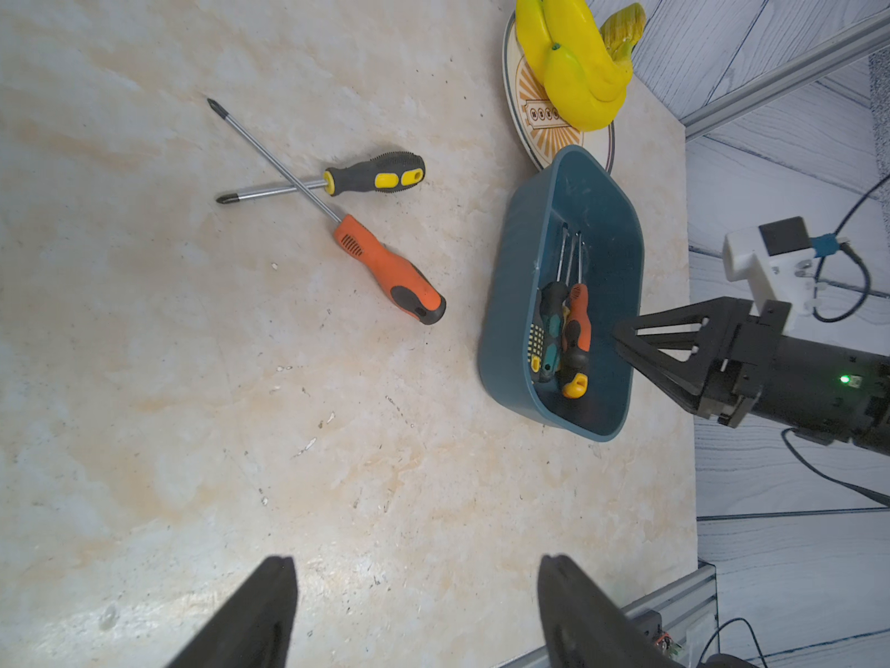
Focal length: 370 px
Q: Tell me the distance from the camera to the patterned plate.
(a) 0.592m (b) 0.292m (c) 0.416m (d) 0.843m
A: c
Q: distance from camera to the orange-handled screwdriver at (x=410, y=290)?
(a) 0.180m (b) 0.276m
A: b
Q: depth from camera for the teal storage box
(a) 0.215m (b) 1.373m (c) 0.399m (d) 0.740m
A: c
Q: Judging from the image, how far is the patterned plate at (x=544, y=131) from the orange-and-black screwdriver at (x=573, y=369)?
(a) 0.115m (b) 0.252m (c) 0.053m
A: b
Q: Report the depth value at the black-and-yellow screwdriver at (x=395, y=170).
(a) 0.280m (b) 0.400m
A: a
